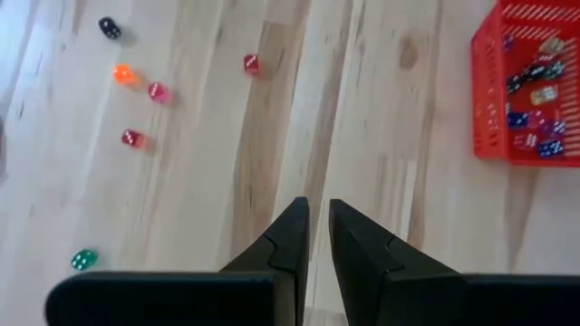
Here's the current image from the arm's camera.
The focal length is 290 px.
By what amount is the spot at pixel 110,141 deeper than the spot at pixel 384,230?
That's about 20.2 centimetres.
From this vantage point, how far off is the spot at pixel 48,244?
Approximately 27.0 centimetres.
Please report the distance between the lens and the spot at pixel 351,215.
Its depth is about 9.0 centimetres.
how far between the spot at pixel 48,244 and the spot at pixel 180,52
I get 22.0 centimetres.
Quick one: depth of the spot at pixel 214,225?
Its depth is about 27.8 centimetres.
The spot at pixel 180,52 is how far from the camera?
Approximately 29.3 centimetres.
Does the spot at pixel 420,190 sit beyond the 20 centimetres mark from the camera?
yes
